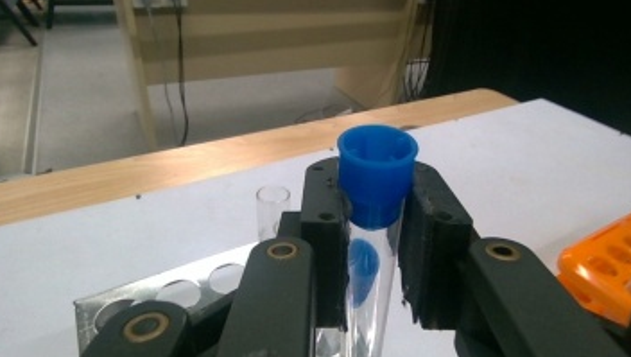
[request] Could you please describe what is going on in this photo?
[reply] A black robotic gripper is holding a clear tube with a blue cap above a white-covered work surface. A metal rack with round holes is on the left, and part of an orange rack with holes is at the right edge. Wooden furniture and some cables can be seen in the background.
[request] Find which of point (497, 156) and point (490, 347) lies farther from the camera.
[reply] Point (497, 156).
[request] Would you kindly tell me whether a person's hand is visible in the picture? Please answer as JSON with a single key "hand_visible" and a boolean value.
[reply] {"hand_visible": false}
[request] distance camera the metal rack @ (171, 289)
In inches, please. A rough figure will do.
[reply] Approximately 7 inches.
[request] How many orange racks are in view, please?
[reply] Just one.
